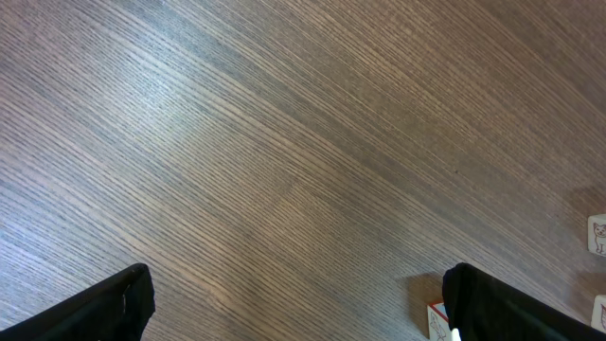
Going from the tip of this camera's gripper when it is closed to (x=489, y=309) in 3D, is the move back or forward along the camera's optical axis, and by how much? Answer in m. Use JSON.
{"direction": "back", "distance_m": 0.019}

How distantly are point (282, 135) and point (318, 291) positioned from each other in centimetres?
10.9

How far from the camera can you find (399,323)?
0.22m

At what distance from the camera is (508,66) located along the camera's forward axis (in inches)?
8.74

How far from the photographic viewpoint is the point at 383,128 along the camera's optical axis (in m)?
0.21

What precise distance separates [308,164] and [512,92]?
161 millimetres

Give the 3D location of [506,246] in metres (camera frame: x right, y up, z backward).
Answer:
(0.153, -0.057, -0.232)

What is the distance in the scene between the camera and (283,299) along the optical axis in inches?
8.24

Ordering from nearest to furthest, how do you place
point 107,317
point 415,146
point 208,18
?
point 107,317 → point 208,18 → point 415,146

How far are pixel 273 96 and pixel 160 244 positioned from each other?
11.9 centimetres

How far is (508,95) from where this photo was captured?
0.733ft

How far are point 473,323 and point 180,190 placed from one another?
170 millimetres

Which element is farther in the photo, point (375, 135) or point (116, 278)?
point (375, 135)

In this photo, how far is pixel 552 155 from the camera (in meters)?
0.23

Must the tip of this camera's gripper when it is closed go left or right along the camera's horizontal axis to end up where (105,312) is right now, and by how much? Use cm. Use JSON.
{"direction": "left", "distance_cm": 4.7}

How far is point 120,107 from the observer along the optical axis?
0.610ft

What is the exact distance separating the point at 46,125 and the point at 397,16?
9.10 inches

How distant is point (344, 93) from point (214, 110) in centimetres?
8.5

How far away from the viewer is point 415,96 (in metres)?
0.21

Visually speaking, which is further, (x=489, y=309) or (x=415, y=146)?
(x=415, y=146)

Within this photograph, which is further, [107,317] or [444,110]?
[444,110]

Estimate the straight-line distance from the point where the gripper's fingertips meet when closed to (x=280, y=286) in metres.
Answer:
0.12

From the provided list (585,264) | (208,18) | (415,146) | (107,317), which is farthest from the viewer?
(585,264)

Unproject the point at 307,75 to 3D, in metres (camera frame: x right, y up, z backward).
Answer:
(0.002, 0.063, -0.201)

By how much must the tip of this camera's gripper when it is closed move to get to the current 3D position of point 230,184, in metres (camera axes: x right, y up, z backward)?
(-0.047, 0.025, -0.104)

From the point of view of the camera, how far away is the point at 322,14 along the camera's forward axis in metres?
0.20

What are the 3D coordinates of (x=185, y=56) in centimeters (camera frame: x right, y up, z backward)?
(-7.4, 7.1, -19.0)
